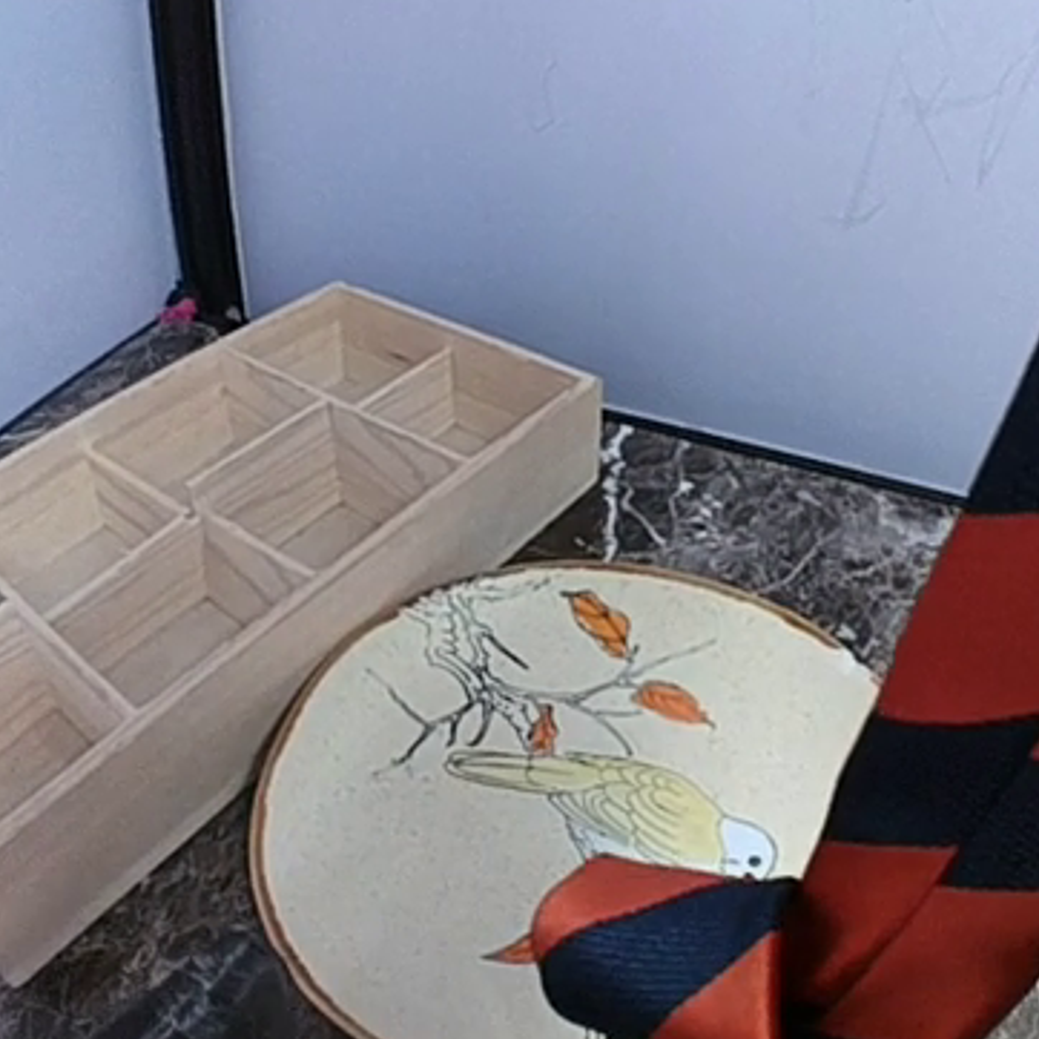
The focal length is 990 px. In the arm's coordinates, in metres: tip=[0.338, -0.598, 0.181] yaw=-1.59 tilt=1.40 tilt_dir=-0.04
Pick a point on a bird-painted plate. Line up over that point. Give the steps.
Bird-painted plate: pixel (535, 721)
Spot straight below the gripper: (672, 1010)
Error right in the picture ~ -0.032 m
Error up in the picture ~ 0.165 m
Picture right, in the arm's axes = (cos(yaw), sin(yaw)) = (cos(-1.59), sin(-1.59)) = (-0.019, -1.000)
Picture up, in the arm's axes = (-sin(yaw), cos(yaw)) = (1.000, -0.019)
Move = error right * picture right + error up * picture up = -0.032 * (-0.019, -1.000) + 0.165 * (1.000, -0.019) = (0.166, 0.029) m
Target = tip + move = (0.338, -0.598) + (0.166, 0.029) = (0.504, -0.569) m
Length of the move = sqrt(0.166**2 + 0.029**2) = 0.169 m
Lined up to begin with (within 0.02 m)? 0.169 >= 0.02, so no
